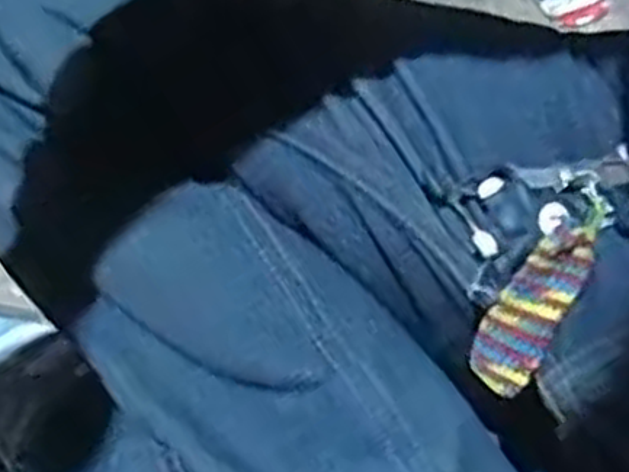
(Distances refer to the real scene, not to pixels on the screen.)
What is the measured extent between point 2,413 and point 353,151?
22.9 cm

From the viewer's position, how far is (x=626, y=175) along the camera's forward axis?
44.7 centimetres

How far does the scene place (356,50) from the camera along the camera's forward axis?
1.819 feet

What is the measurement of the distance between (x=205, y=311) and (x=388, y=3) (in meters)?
0.203

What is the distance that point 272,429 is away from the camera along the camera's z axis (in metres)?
0.451

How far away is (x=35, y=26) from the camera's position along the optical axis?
1.516ft

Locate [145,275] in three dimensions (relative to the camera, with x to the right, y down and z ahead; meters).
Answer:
(-0.073, 0.017, 0.462)

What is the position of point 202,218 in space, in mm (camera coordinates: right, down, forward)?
(-48, -7, 464)

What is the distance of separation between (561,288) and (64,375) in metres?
0.264

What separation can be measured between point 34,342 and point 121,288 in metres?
0.115

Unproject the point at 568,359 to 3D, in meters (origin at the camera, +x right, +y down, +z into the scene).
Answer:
(0.104, 0.051, 0.424)

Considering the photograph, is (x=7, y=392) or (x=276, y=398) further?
(x=7, y=392)

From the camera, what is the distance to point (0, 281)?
0.695 metres

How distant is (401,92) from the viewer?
48.5cm

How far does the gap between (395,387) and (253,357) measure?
6.4 centimetres

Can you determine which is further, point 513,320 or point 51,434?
point 51,434

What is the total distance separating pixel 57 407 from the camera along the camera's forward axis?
0.545 meters

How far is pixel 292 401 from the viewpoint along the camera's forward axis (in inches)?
17.86

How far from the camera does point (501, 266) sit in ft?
1.429

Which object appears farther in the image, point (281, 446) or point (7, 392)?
point (7, 392)

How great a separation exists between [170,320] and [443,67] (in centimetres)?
17.3
